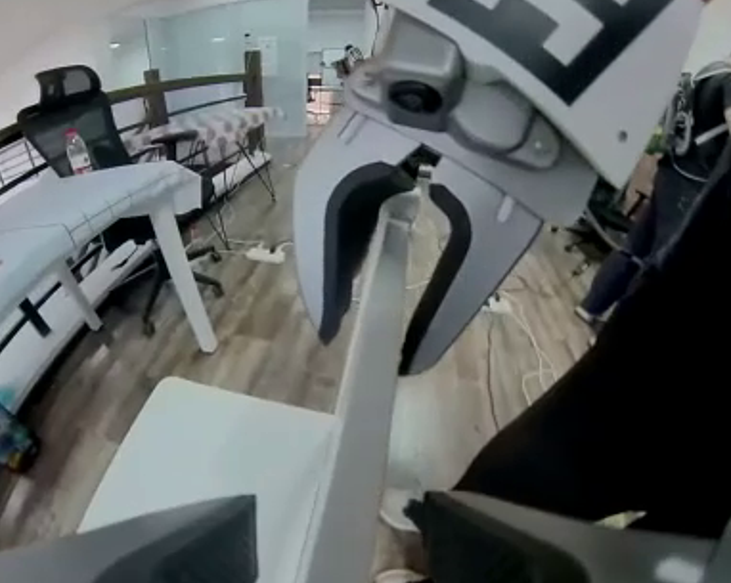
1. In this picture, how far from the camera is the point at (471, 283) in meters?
0.134
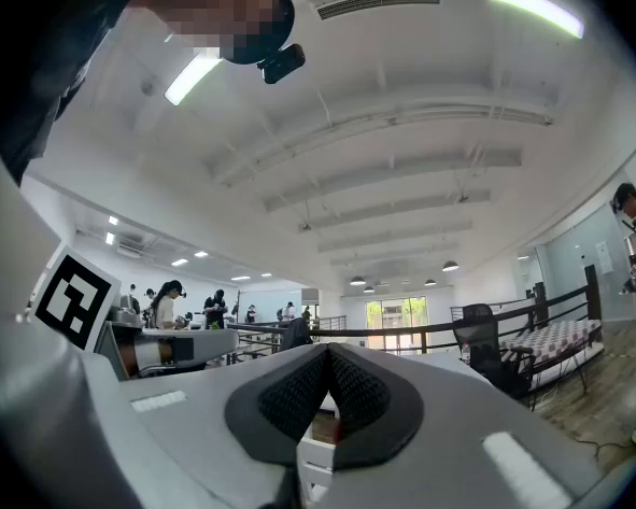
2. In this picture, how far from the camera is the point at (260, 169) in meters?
2.294
